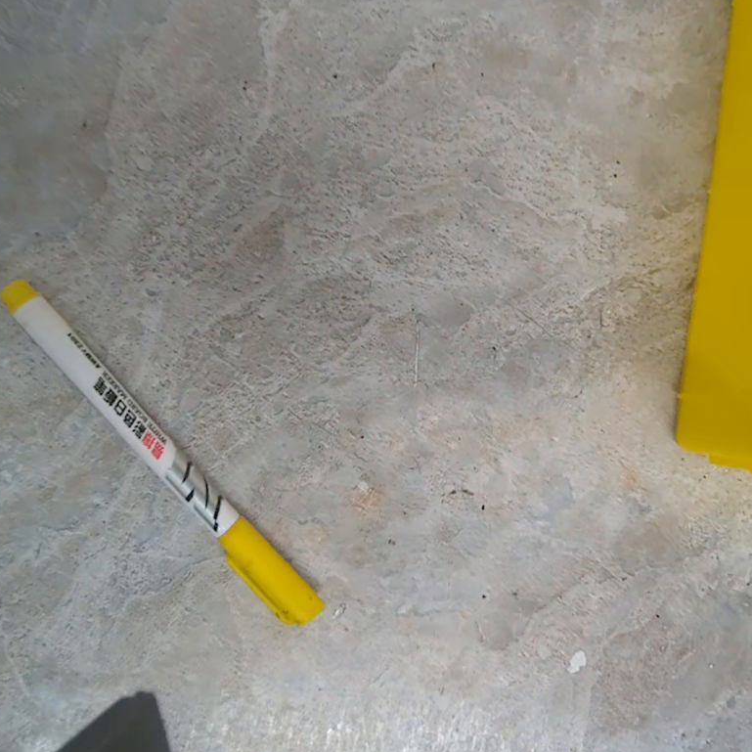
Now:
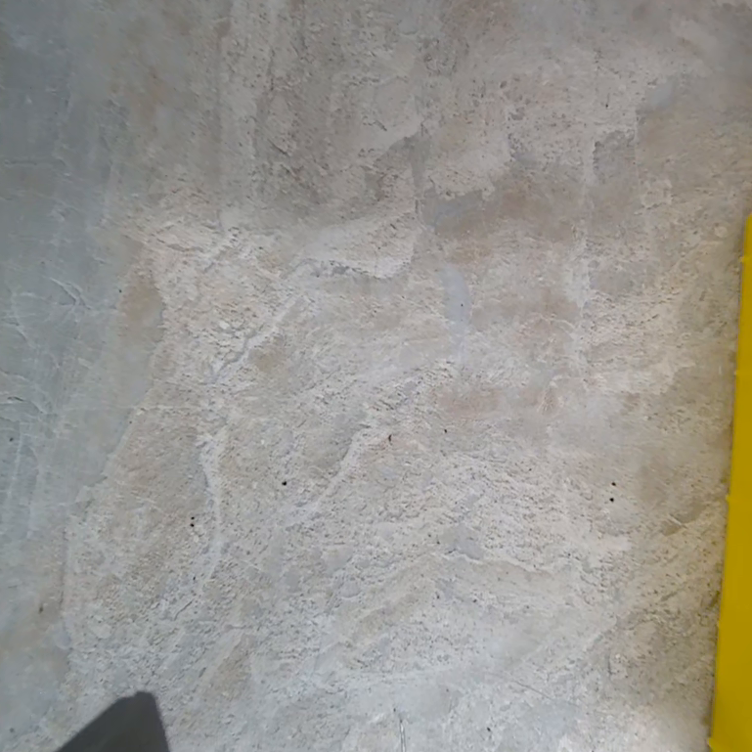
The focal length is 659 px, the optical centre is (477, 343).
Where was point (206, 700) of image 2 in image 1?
[238, 256]
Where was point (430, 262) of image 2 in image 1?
out of view
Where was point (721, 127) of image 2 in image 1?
out of view
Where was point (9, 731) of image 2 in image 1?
[34, 235]
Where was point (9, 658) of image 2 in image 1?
[45, 163]
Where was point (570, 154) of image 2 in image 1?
out of view
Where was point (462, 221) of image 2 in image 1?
out of view
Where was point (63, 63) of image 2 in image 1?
out of view
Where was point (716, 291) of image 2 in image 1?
[709, 30]
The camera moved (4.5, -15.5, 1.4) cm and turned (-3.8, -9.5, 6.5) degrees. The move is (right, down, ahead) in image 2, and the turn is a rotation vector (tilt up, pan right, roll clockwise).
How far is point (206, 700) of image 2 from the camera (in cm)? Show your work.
Same point in image 1: (238, 256)
Lens distortion: small, but non-square pixels can throw off triangulation
Depth: about 23.1 cm
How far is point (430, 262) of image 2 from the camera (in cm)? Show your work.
Same point in image 1: out of view, so can't triangulate
Depth: about 24.9 cm
